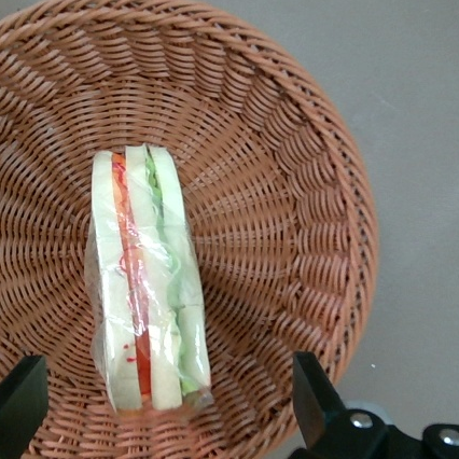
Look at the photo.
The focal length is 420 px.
Q1. Poking the sandwich so it moves toward the image's vertical centre line: right or left side?
A1. left

Q2. If you stood beside the camera facing the same way as the lens, which side is the sandwich on, right or left?
A2. left

